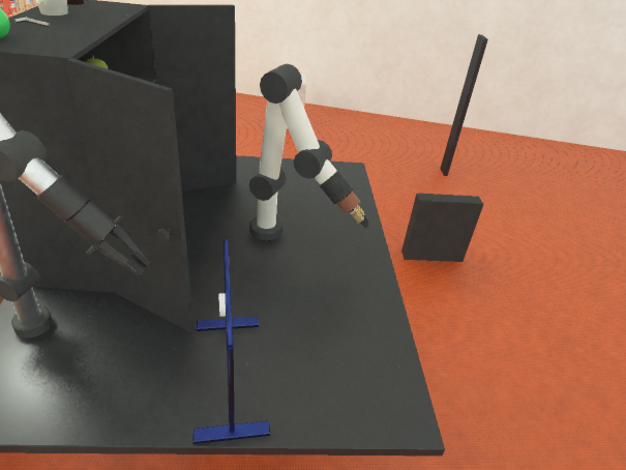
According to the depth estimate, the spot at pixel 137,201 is 102.9 cm from the camera.
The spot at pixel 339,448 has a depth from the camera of 99.4 cm.
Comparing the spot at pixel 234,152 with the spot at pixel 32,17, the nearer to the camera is the spot at pixel 32,17.
